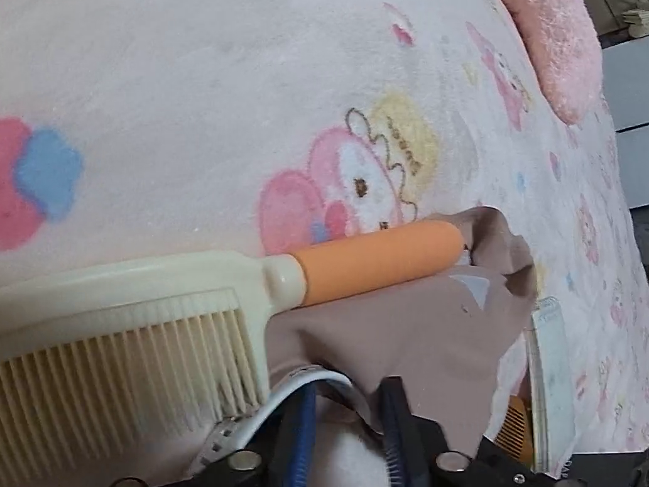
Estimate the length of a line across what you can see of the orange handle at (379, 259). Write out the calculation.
Actual size ~ 1.8 cm
Edges: (373, 232), (386, 286)
Size in pixels = sqrt((386 - 373)**2 + (286 - 232)**2) = 56 px
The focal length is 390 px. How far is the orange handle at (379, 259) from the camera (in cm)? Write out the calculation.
Distance from the camera = focal length * actual size / size in pixels = 390 * 1.8 / 56 = 12.5 cm
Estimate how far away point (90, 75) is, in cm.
6.6
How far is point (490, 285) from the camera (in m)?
0.173
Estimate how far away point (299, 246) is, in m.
0.107
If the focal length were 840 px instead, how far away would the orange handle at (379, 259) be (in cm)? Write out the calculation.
Distance from the camera = focal length * actual size / size in pixels = 840 * 1.8 / 56 = 27.0 cm
